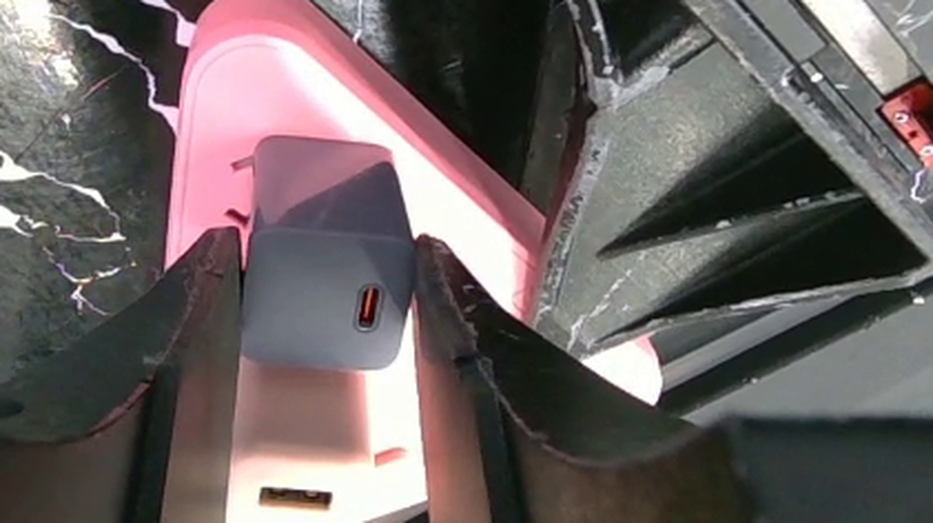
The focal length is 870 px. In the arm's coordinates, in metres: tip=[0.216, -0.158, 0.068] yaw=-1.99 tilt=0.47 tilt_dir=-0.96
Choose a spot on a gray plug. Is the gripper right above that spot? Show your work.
Gray plug: pixel (331, 262)
Where the gripper would land: (331, 255)
Offset right in the picture ≈ -0.002 m
Offset up in the picture ≈ 0.007 m
Picture right, in the arm's axes = (cos(yaw), sin(yaw)) = (cos(-1.99), sin(-1.99)) = (-0.407, -0.913)
Picture up, in the arm's axes = (-sin(yaw), cos(yaw)) = (0.913, -0.407)
Move = offset right · picture right + offset up · picture up = -0.002 · (-0.407, -0.913) + 0.007 · (0.913, -0.407) = (0.007, -0.001) m
Goal = tip + move = (0.216, -0.158) + (0.007, -0.001) = (0.223, -0.159) m
Distance to move = √(0.007² + (-0.001)²) = 0.007 m
Lined up (within 0.02 m)? 0.007 < 0.02, so yes
